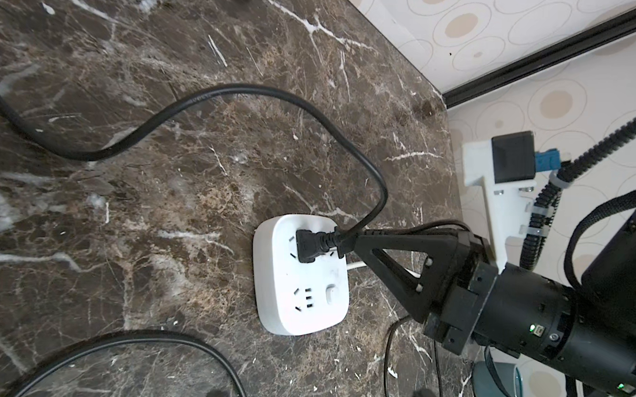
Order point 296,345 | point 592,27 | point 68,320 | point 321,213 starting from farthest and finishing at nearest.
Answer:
point 592,27 > point 321,213 > point 296,345 > point 68,320

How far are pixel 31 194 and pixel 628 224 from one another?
0.336 metres

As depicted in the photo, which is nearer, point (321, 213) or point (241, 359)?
point (241, 359)

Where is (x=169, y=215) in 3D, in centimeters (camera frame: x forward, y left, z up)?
(22.7, 10.6, -1.2)

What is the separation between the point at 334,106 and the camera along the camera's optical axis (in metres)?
0.419

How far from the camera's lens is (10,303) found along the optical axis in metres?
0.156

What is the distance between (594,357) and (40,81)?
0.374 metres

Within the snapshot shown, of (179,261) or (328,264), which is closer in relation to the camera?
(179,261)

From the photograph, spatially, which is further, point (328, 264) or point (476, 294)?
point (328, 264)

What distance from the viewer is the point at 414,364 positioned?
44.2 centimetres

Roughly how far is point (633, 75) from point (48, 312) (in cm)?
93.3

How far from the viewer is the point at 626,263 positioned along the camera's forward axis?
0.591 feet

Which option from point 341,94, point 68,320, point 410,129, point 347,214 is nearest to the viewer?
point 68,320

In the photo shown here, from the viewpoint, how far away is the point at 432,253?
0.786 ft

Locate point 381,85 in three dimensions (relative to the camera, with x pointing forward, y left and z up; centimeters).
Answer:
(53.8, -10.3, 17.1)

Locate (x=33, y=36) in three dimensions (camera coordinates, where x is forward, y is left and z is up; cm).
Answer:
(19.2, 16.4, 8.7)

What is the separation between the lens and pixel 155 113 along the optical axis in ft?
0.778

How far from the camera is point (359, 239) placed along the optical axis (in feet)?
0.907

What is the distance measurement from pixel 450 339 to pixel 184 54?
28.8 centimetres

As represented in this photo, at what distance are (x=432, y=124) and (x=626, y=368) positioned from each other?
1.834 feet

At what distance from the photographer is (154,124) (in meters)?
0.219

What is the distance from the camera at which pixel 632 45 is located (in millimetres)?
647

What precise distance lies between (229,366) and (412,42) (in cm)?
65.6
